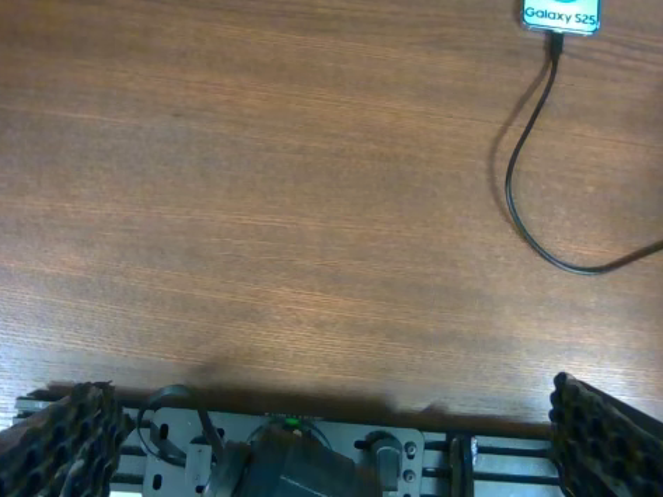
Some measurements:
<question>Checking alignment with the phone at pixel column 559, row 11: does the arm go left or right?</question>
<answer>right</answer>
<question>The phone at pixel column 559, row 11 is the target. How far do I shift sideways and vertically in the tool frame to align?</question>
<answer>193 mm right and 82 mm up</answer>
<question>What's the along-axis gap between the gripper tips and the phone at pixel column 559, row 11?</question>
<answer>379 mm</answer>
